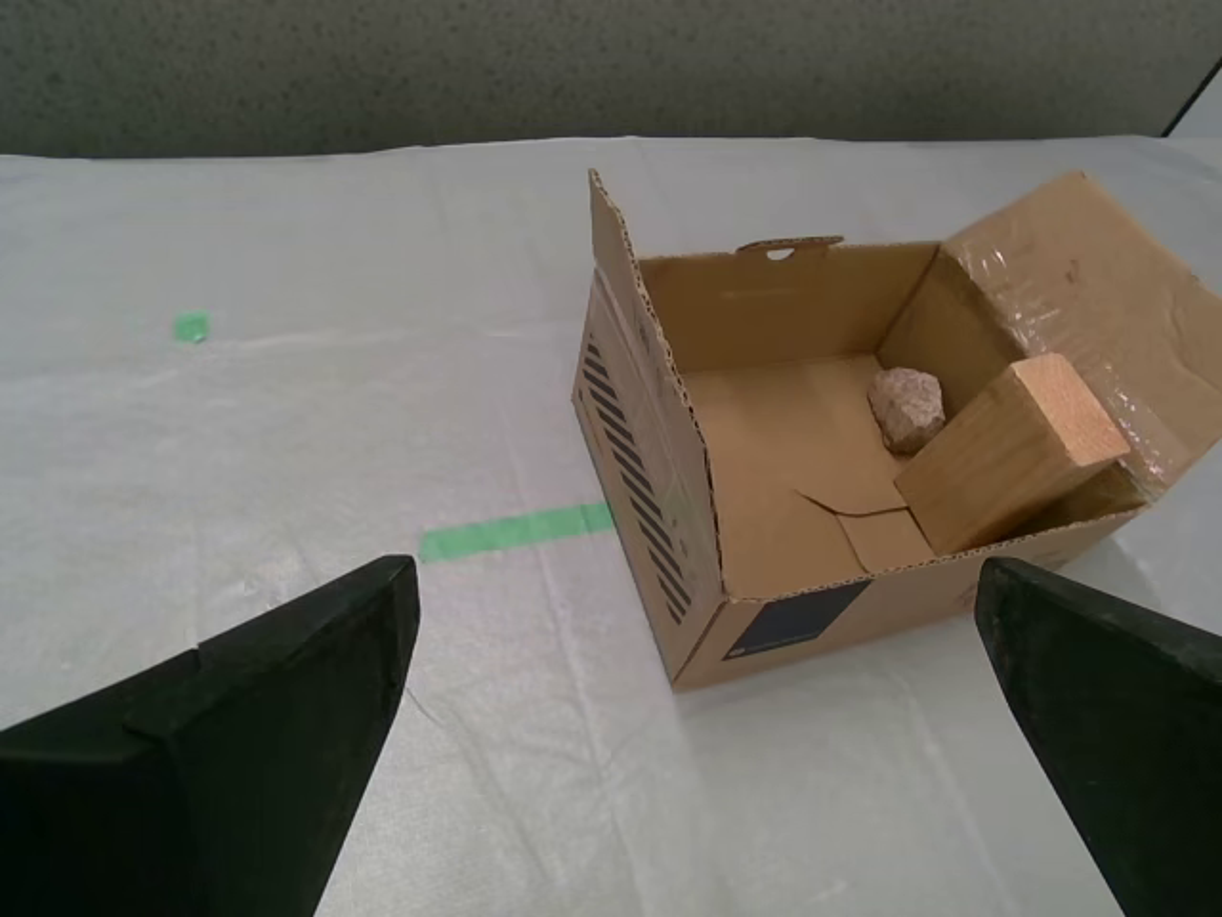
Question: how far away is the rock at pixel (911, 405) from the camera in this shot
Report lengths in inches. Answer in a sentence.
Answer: The distance from the camera to the rock at pixel (911, 405) is 17.3 inches.

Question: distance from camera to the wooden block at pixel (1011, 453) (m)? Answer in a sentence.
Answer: The range from the camera to the wooden block at pixel (1011, 453) is 0.361 metres.

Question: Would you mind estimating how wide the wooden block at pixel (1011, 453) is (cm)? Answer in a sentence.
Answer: A grasp on the wooden block at pixel (1011, 453) requires a jaw opening of about 6.1 centimetres.

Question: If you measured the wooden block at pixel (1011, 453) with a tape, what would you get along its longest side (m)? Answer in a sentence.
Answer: The object referred to as the wooden block at pixel (1011, 453) is roughly 0.112 metres long.

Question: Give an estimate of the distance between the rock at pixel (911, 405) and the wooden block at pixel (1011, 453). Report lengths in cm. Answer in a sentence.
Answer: The straight-line distance between the rock at pixel (911, 405) and the wooden block at pixel (1011, 453) is 8.5 centimetres.

